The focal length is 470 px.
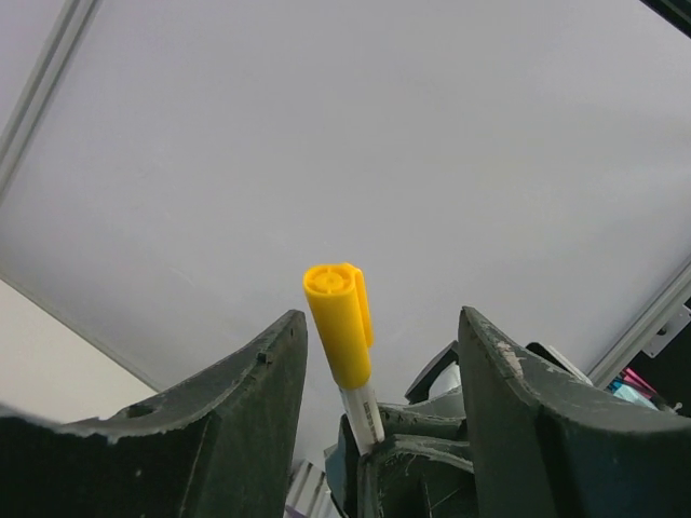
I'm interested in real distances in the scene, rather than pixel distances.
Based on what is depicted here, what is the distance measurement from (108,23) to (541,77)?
0.69 m

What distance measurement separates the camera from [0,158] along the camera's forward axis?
84.3cm

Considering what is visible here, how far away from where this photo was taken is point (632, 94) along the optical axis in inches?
25.60

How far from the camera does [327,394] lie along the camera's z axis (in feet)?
2.74

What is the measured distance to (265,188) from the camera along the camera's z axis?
2.575 feet

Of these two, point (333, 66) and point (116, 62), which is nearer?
point (333, 66)

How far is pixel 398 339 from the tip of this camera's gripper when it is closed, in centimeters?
65.5

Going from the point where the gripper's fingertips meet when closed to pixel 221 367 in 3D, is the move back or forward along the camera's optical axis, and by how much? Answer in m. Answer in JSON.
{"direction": "back", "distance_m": 0.048}

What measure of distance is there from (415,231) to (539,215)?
0.646 ft

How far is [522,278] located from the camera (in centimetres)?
73.0

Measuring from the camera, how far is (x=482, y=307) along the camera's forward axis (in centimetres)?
75.1

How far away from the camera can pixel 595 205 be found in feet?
2.26

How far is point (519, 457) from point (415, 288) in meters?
0.69

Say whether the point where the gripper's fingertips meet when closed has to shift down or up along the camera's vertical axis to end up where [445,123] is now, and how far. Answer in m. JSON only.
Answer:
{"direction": "up", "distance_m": 0.229}

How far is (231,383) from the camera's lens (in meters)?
0.09

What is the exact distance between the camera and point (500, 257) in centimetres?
73.1

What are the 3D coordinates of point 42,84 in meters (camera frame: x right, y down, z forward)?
(-0.494, -0.286, 0.806)

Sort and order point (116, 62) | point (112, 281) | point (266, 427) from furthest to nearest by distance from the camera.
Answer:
point (112, 281), point (116, 62), point (266, 427)

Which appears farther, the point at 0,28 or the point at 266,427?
the point at 0,28

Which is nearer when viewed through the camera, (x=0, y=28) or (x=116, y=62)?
(x=0, y=28)

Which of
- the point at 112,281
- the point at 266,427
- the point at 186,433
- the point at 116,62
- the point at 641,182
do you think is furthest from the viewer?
the point at 112,281

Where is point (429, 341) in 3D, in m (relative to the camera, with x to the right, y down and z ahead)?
(0.142, 0.139, 0.778)

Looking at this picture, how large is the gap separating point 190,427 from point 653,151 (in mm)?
787

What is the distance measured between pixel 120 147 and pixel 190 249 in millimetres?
206

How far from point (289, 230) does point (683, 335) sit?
755mm

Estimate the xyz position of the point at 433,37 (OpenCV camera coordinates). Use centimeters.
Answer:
(13.3, -33.4, 69.1)

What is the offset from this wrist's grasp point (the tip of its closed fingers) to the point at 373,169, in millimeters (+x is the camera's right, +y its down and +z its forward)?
(33, -161, 596)
